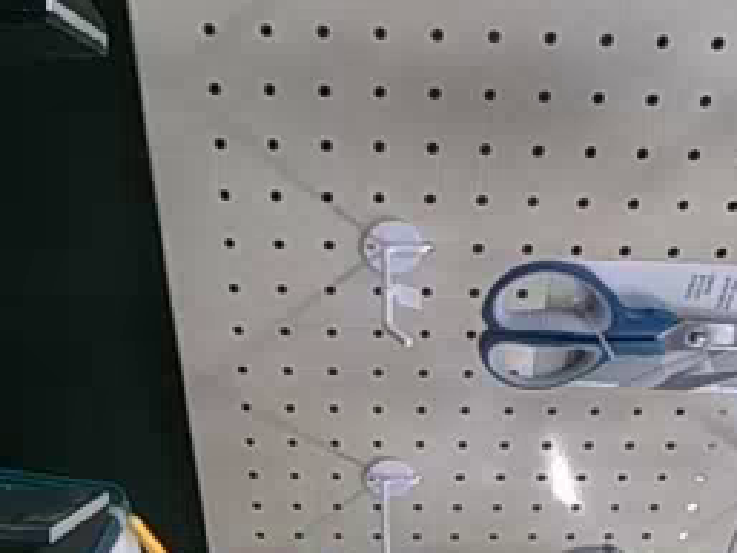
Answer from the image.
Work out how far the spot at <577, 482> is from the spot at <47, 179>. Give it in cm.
39.6cm
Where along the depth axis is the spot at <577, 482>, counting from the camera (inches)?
17.0in
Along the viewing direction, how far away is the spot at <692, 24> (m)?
0.304m
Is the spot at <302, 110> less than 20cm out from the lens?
no
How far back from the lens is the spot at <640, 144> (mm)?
331mm
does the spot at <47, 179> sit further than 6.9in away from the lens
yes
